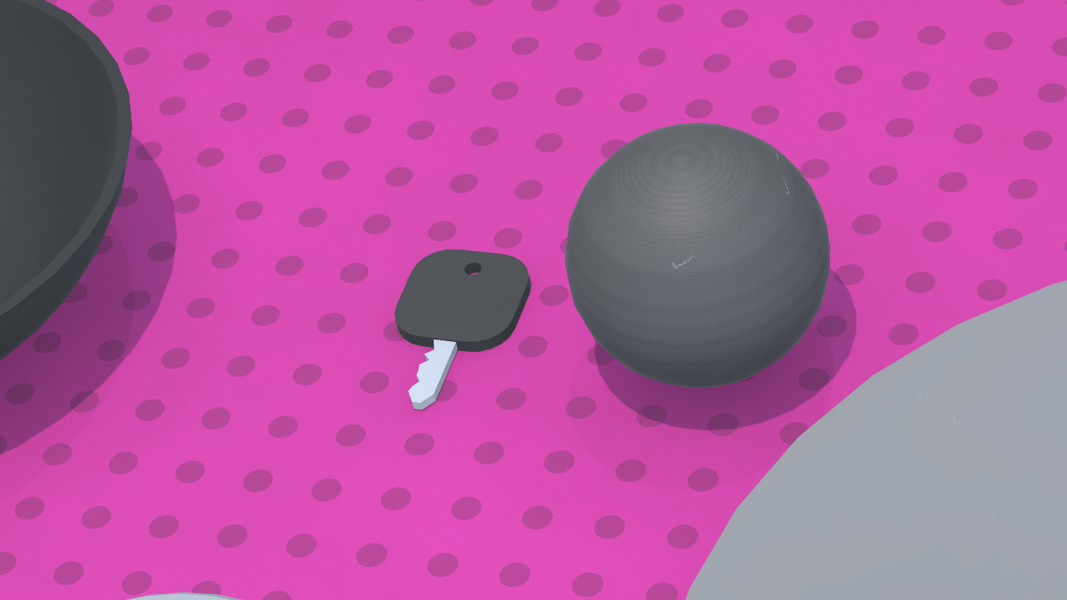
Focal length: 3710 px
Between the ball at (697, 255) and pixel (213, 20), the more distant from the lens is pixel (213, 20).
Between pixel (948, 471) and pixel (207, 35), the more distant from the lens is pixel (207, 35).
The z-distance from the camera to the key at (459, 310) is 32.7 in.
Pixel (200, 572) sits 31.2 in from the camera.
